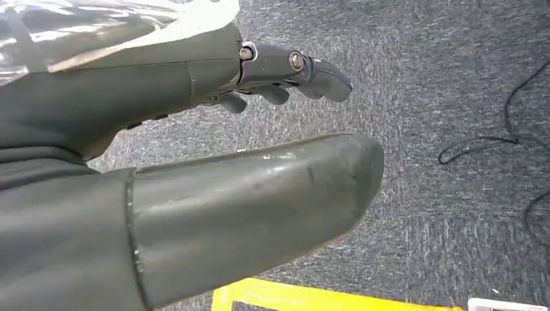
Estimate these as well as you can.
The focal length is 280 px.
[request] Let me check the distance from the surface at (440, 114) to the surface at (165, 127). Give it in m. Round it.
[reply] 0.71 meters
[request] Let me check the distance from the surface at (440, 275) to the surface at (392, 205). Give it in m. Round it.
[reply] 0.14 meters
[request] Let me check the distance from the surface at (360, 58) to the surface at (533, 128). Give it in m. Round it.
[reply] 0.36 meters
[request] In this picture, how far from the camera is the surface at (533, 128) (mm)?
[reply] 477 millimeters
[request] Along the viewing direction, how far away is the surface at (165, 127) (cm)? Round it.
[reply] 82 centimeters
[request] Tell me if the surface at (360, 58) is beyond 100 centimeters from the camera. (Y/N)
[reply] N
